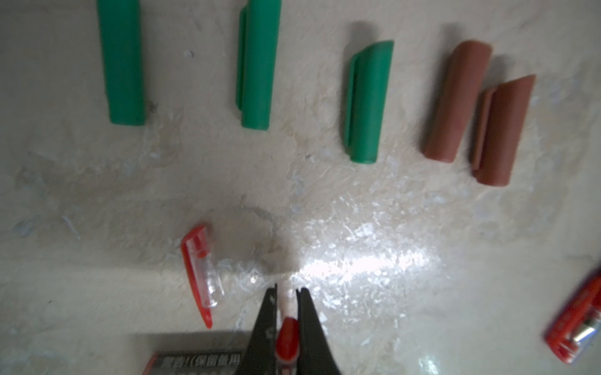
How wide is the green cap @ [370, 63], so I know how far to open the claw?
1.4 centimeters
